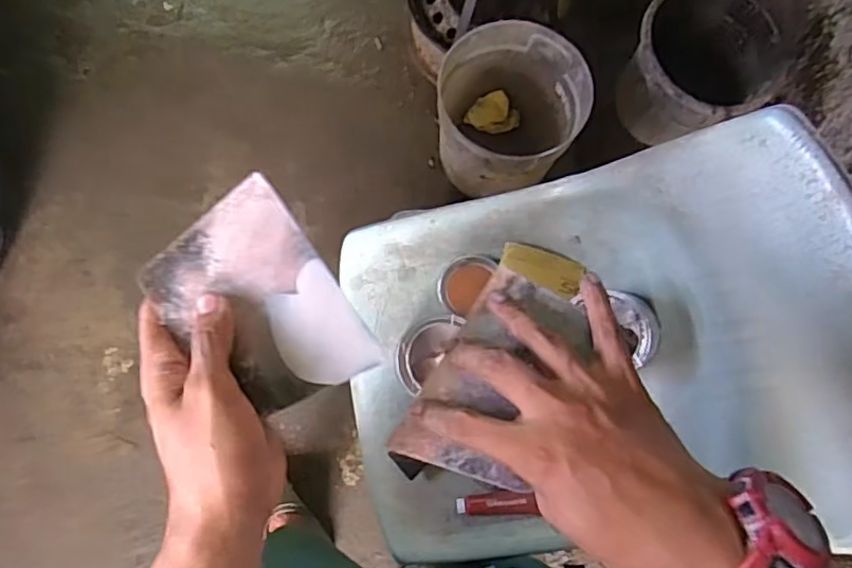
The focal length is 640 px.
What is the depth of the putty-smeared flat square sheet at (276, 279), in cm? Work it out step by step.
Edges: (217, 201), (339, 385)
Actual span ~ 13.5 cm
Apparent span = sqrt((339 - 217)**2 + (385 - 201)**2) = 221 px
Distance = focal length * actual span / apparent span = 640 * 13.5 / 221 = 39.1 cm
